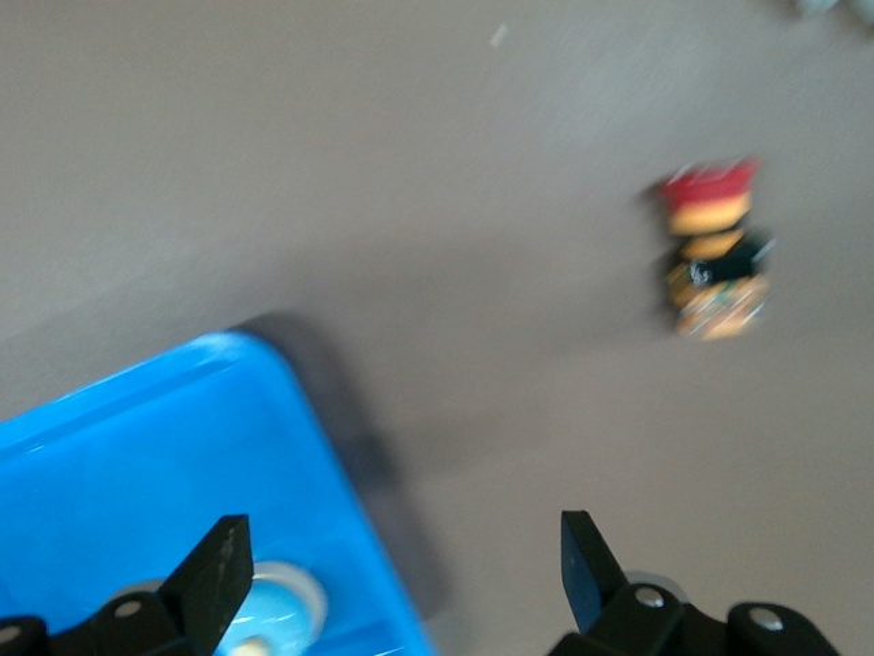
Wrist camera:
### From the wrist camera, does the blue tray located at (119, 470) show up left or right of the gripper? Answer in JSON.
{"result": "left"}

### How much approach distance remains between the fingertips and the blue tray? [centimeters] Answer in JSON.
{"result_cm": 16.2}

